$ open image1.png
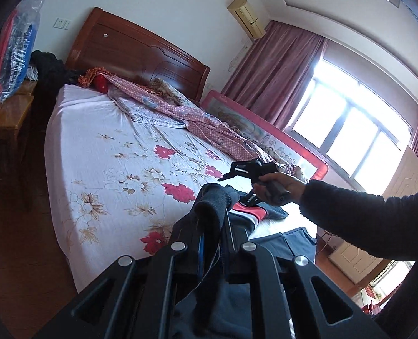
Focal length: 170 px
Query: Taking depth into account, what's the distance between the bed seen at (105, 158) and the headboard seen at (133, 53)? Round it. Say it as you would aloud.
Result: one hundred forty-seven centimetres
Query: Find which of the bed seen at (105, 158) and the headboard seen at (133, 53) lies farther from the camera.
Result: the headboard
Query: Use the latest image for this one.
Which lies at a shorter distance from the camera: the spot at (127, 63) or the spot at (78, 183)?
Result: the spot at (78, 183)
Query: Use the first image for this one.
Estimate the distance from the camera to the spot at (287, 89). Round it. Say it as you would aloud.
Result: two hundred eight centimetres
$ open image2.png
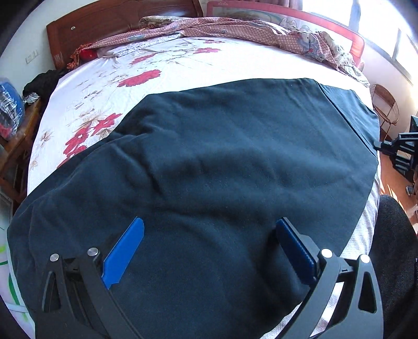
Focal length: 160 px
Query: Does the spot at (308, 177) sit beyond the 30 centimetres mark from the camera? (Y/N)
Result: N
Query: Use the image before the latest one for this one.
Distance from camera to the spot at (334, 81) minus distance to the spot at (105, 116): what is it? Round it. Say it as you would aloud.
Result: one hundred eleven centimetres
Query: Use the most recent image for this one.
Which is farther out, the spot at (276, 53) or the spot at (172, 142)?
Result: the spot at (276, 53)
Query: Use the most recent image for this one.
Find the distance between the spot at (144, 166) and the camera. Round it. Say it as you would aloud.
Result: twelve centimetres
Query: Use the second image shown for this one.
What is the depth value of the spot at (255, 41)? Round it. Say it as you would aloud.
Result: sixty centimetres
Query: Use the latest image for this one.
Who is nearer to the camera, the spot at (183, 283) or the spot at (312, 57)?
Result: the spot at (183, 283)
